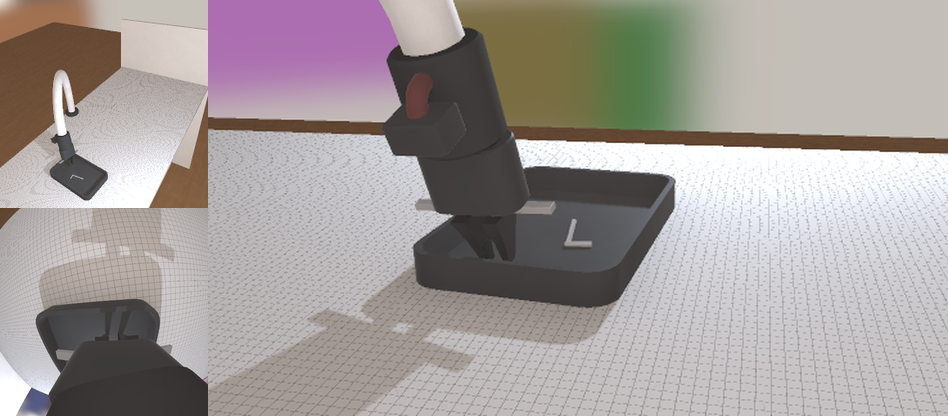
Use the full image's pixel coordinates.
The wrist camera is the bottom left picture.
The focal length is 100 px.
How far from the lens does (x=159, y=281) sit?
0.349 feet

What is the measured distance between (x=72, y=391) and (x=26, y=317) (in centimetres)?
19.4

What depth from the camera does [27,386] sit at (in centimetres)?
35.1

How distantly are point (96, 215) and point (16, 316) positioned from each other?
242mm

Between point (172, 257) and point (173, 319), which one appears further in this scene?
point (173, 319)

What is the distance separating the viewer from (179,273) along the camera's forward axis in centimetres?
9.8

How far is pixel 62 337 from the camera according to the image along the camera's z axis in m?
0.15

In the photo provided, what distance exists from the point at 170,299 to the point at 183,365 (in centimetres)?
20.3

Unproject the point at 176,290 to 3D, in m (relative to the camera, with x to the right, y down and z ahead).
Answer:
(0.102, -0.031, 0.107)

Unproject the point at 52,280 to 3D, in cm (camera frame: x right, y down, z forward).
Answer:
(-7.3, -4.4, 11.9)

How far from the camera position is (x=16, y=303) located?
14.0 cm

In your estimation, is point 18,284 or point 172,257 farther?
point 18,284

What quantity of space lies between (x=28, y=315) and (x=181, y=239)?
11.28 inches

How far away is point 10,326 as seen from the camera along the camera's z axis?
169 millimetres

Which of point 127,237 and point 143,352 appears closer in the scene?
point 143,352

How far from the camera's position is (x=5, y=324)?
0.560ft

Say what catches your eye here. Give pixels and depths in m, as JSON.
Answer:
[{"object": "tray", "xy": [95, 323], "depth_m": 0.133}]

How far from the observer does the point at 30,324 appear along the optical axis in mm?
153
